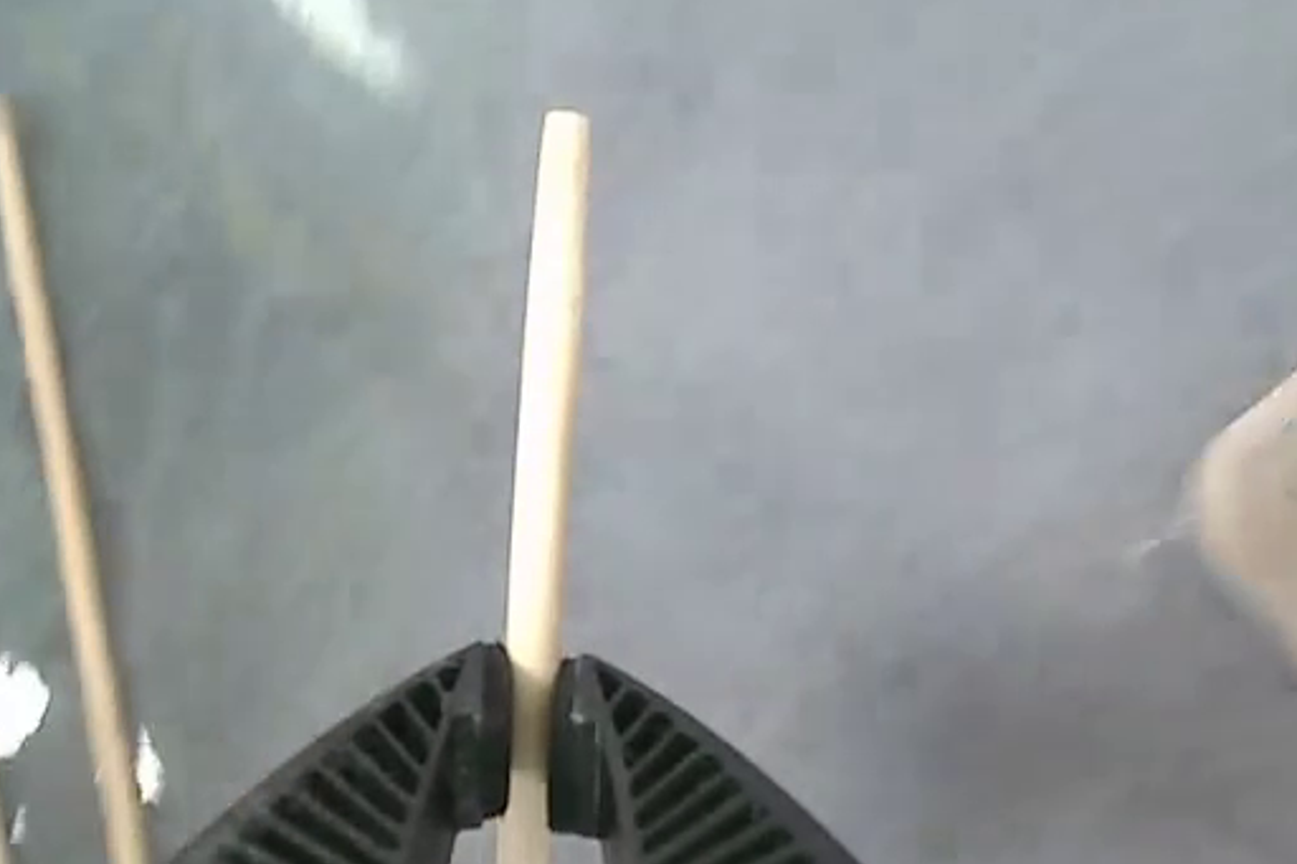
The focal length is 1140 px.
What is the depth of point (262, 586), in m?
0.237
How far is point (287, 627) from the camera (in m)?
0.235
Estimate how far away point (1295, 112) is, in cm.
24.8
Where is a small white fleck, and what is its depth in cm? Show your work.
Location: (16, 687)
Edges: (17, 660), (17, 753)
Size in the image = 753 − 660 = 93 px
Real size ≈ 1.9 cm
Distance from the camera = focal length × real size ÷ size in the image = 1140 × 1.9 ÷ 93 = 23.3 cm
